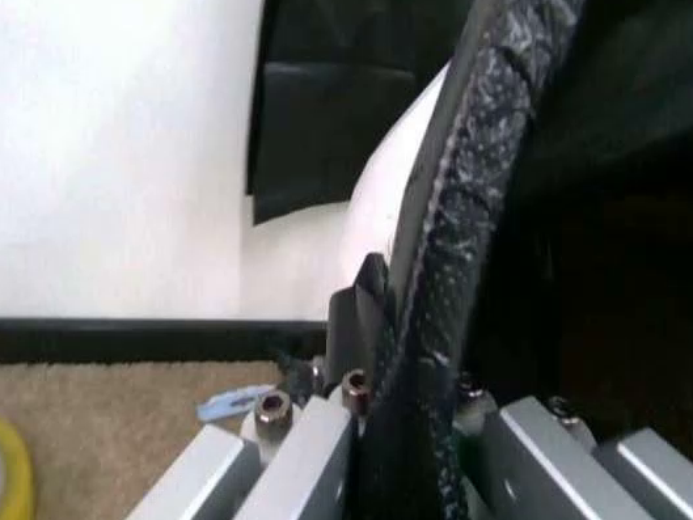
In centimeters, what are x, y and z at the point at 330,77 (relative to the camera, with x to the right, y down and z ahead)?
(-1.3, -11.7, 36.7)

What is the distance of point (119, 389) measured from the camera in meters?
0.48

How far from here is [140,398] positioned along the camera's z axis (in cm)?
48.4

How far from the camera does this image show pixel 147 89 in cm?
36.4

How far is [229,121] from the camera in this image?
40.1 cm

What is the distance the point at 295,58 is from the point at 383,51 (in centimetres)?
8.1

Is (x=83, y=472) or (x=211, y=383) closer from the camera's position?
(x=83, y=472)

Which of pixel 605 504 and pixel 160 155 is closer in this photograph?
pixel 605 504

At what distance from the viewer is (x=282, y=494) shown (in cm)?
7.0

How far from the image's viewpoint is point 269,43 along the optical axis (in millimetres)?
338

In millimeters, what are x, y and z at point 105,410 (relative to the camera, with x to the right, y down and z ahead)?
(-265, 124, 463)

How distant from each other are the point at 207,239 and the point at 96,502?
0.729ft

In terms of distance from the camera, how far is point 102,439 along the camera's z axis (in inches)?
17.46

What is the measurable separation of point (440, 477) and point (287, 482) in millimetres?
30

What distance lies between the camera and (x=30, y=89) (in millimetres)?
335

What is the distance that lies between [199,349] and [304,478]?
48.9cm

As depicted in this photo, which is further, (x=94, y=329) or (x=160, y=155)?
(x=94, y=329)

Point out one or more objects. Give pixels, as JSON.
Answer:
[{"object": "trash bin", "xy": [402, 139]}]
